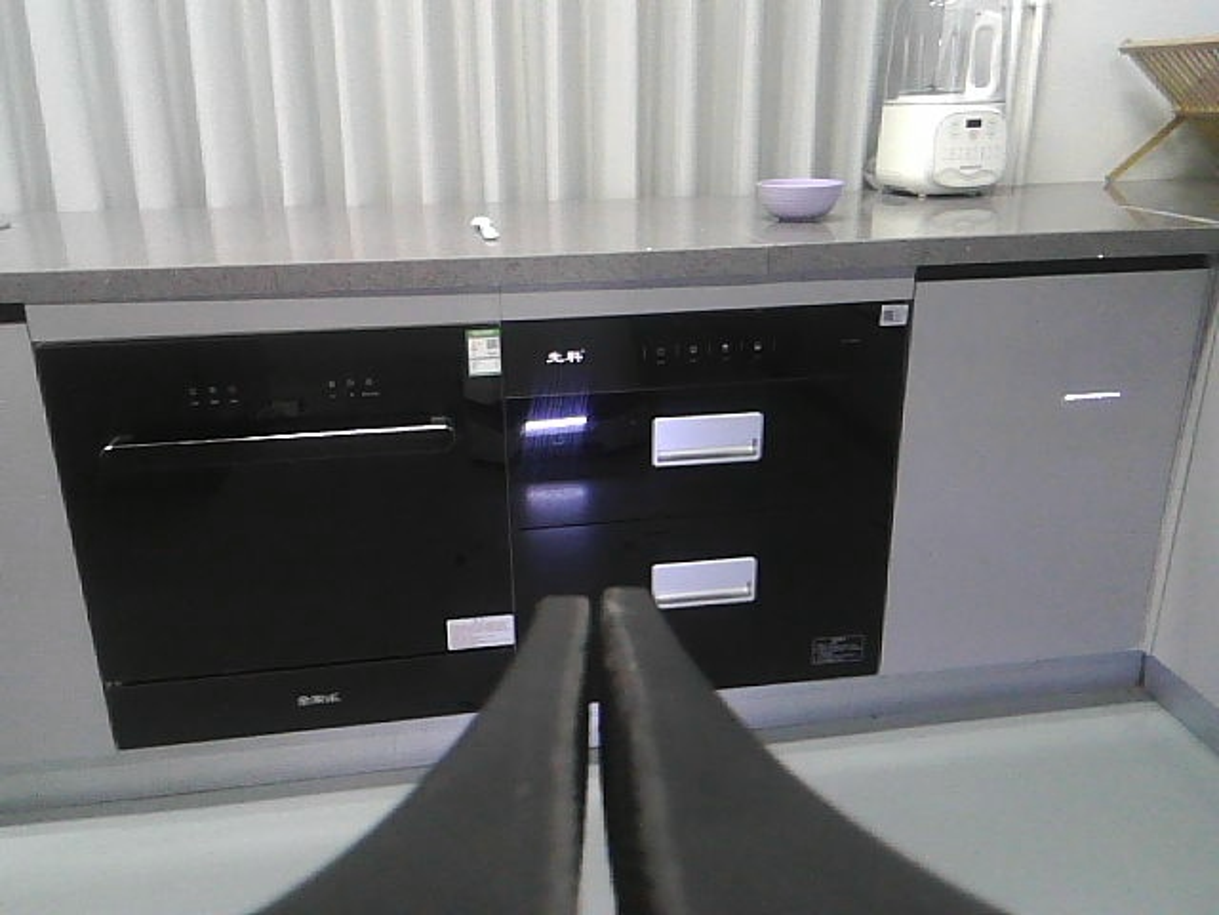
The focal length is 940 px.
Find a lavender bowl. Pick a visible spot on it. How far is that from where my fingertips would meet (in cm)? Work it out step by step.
Where the fingertips would meet: pixel (591, 650), depth ≈ 12.0 cm
Lavender bowl: pixel (793, 199), depth ≈ 142.5 cm
Ahead = object depth - fingertip depth = 142.5 - 12.0 = 130.5 cm
Right of the fingertips ≈ 30.8 cm
Down from the fingertips ≈ -35.7 cm
Distance = sqrt(ahead^2 + right^2 + down^2) = sqrt(130.5^2 + 30.8^2 + (-35.7)^2) = 138.8 cm
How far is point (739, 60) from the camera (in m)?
1.794
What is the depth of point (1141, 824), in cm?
135.9
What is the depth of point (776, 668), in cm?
150.7
